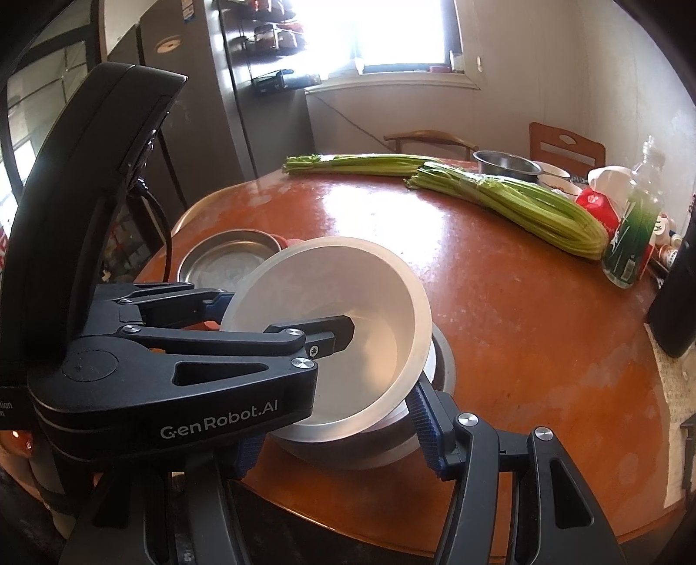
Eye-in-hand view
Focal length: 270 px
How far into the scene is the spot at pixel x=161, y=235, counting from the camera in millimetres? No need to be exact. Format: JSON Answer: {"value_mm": 1467}
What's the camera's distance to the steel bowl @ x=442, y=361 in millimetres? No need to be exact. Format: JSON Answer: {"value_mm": 179}
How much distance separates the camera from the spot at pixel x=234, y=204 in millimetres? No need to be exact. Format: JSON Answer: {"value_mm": 577}
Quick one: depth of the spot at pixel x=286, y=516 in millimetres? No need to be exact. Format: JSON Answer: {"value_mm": 145}
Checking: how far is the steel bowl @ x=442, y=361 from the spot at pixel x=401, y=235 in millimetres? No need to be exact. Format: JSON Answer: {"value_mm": 243}
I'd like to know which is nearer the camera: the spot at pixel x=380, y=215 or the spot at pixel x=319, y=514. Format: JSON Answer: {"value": "spot at pixel x=319, y=514"}
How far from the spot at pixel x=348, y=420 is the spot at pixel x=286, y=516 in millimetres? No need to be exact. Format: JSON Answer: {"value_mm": 132}
